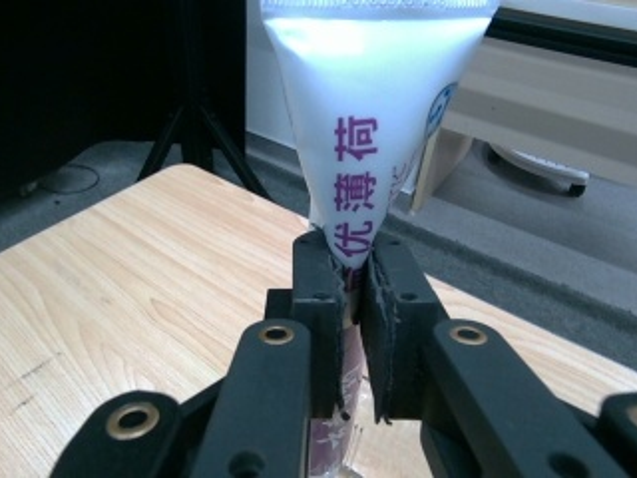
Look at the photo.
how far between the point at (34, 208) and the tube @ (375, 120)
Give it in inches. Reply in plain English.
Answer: Roughly 67.2 inches.
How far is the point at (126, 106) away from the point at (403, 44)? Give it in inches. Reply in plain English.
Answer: Best guess: 69.0 inches.
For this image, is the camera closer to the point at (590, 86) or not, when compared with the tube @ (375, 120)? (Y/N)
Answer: N
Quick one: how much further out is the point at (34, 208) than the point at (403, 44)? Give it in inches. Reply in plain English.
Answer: 54.8 inches behind.
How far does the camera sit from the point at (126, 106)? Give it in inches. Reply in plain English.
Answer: The point at (126, 106) sits about 62.7 inches away.
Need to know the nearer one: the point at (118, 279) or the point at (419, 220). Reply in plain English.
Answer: The point at (118, 279), it seems.
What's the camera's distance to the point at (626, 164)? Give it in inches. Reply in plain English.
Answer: 44.9 inches.
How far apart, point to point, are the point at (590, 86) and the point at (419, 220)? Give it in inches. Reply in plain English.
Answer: approx 24.8 inches
